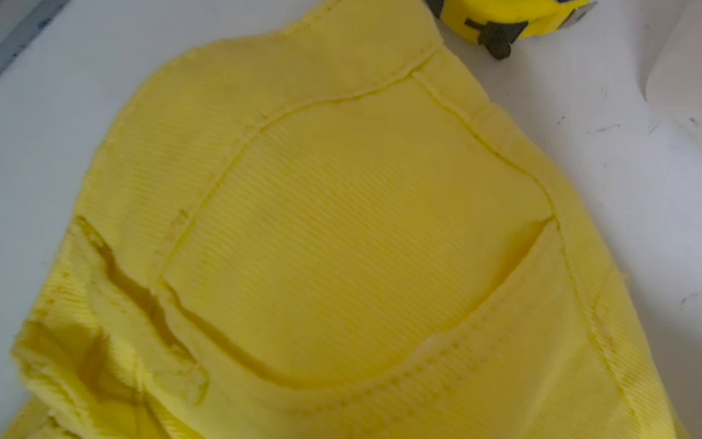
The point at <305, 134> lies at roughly 150 mm from the camera.
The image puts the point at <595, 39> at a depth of 201 mm.
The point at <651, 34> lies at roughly 200 mm from the camera.
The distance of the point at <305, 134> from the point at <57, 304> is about 122 mm.
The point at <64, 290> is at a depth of 192 mm.
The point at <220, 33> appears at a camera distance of 209 mm.
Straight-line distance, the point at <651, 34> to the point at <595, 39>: 32 mm.
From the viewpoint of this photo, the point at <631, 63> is 200 mm away.
